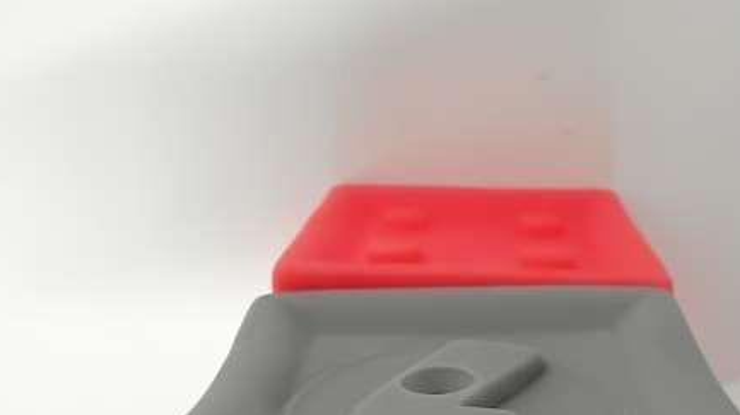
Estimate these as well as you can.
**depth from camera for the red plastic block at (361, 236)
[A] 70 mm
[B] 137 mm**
B

